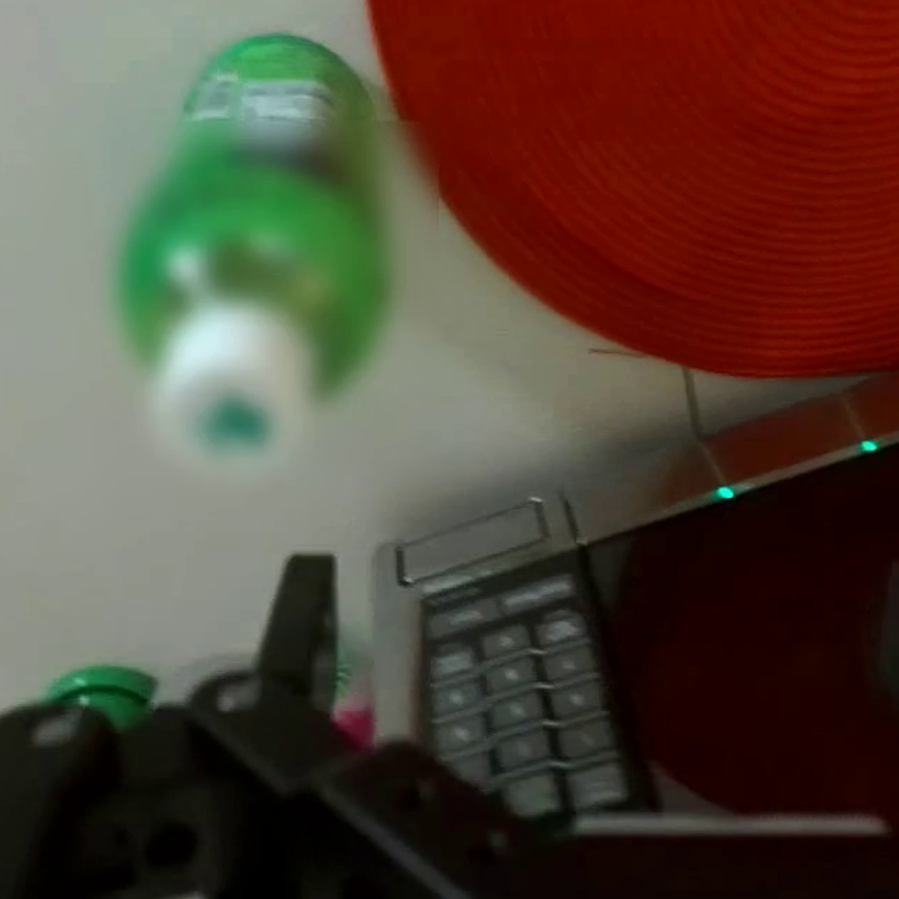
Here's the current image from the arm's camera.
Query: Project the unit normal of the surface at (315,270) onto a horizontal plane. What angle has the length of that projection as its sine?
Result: 63 deg
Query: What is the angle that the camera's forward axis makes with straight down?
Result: 34 deg
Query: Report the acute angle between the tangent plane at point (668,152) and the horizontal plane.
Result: 1 deg
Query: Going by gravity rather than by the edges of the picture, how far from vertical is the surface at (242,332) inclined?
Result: 33 deg
